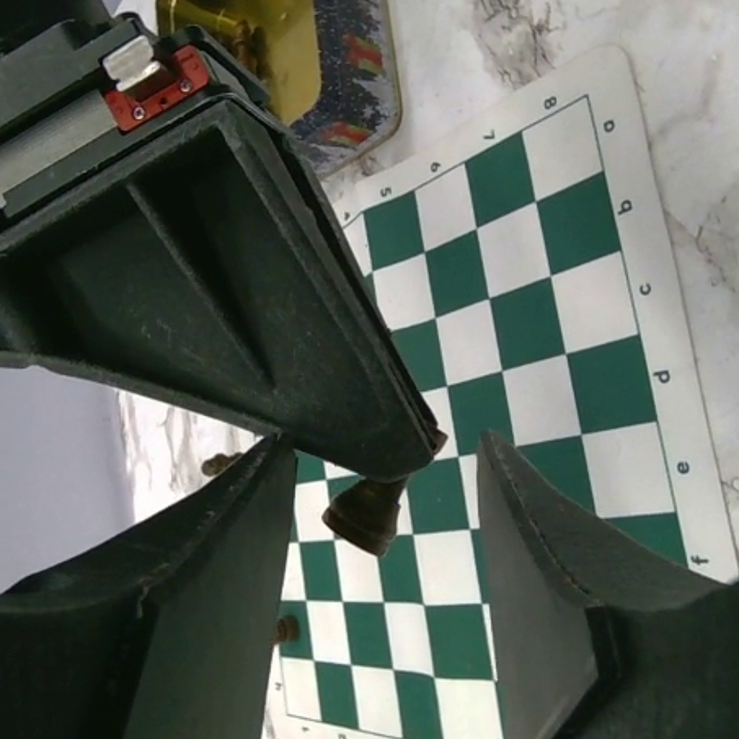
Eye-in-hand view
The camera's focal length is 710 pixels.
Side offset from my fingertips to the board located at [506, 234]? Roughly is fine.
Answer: 5 cm right
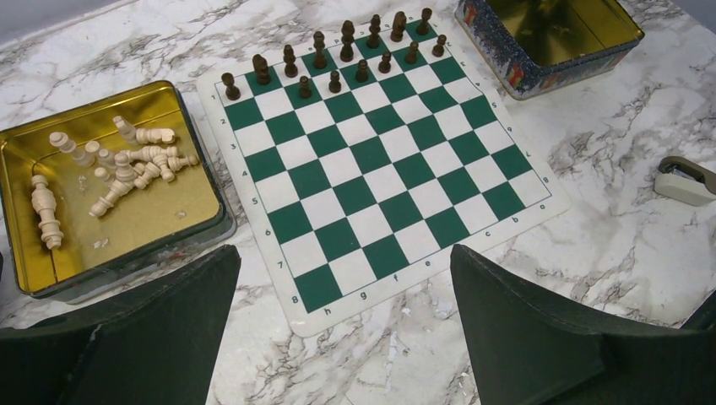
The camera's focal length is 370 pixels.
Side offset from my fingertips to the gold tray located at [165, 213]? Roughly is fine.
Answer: 19 cm left
